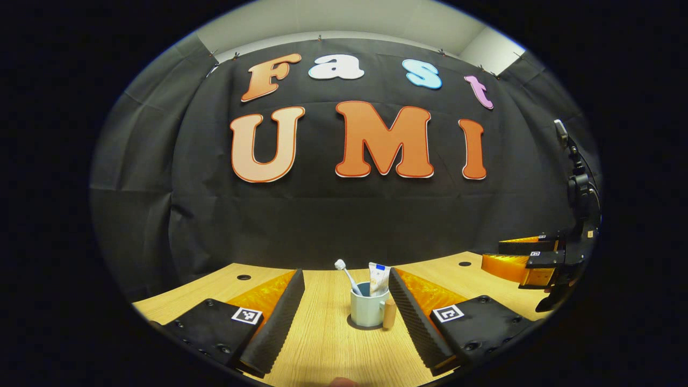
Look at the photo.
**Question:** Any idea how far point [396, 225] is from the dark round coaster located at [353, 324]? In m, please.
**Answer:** Approximately 0.435 meters.

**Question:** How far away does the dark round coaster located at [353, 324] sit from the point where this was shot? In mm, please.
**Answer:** Approximately 283 millimeters.

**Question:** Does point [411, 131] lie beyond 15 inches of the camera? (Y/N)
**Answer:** Y.

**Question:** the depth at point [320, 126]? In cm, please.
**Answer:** Approximately 60.6 centimeters.

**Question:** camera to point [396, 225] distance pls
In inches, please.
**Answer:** Approximately 24.6 inches.

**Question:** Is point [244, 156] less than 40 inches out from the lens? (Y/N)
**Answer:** Y.

